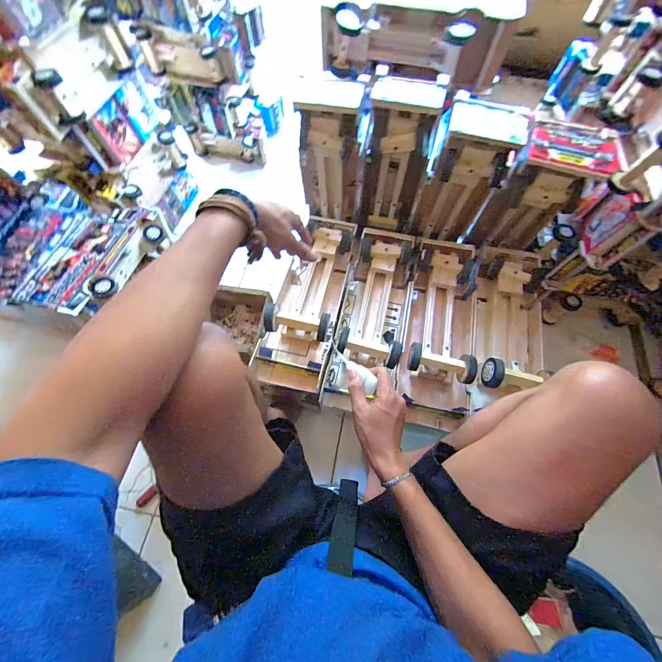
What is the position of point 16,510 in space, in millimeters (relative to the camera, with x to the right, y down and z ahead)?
(-158, 90, 151)

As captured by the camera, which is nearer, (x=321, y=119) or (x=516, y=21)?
(x=321, y=119)

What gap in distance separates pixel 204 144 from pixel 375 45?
68.9 cm

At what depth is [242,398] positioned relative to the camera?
35.6 cm

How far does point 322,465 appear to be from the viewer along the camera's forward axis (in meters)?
0.764

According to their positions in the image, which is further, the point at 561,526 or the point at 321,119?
the point at 321,119

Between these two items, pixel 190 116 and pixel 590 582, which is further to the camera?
pixel 190 116

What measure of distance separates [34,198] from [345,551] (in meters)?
1.023

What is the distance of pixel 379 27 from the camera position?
73.9 centimetres

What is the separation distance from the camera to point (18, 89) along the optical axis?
0.528 m

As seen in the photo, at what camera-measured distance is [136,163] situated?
80.9cm

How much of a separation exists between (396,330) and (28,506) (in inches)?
26.95

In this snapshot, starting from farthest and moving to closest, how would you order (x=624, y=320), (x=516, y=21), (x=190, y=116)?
(x=190, y=116) → (x=624, y=320) → (x=516, y=21)

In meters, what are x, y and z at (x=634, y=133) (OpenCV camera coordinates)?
(0.601, -0.391, 0.595)

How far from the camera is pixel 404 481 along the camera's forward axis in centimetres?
39.7

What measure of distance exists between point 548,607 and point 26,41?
1.472 metres

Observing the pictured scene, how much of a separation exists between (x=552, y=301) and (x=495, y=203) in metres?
0.340

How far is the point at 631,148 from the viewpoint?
60.0 cm

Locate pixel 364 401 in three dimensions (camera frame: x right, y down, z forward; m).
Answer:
(0.050, 0.104, 0.443)

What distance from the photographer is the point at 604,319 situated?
83.7 centimetres

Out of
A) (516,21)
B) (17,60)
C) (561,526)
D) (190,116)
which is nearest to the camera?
(561,526)

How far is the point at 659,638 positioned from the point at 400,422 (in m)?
0.838

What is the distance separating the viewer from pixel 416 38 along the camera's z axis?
741 mm
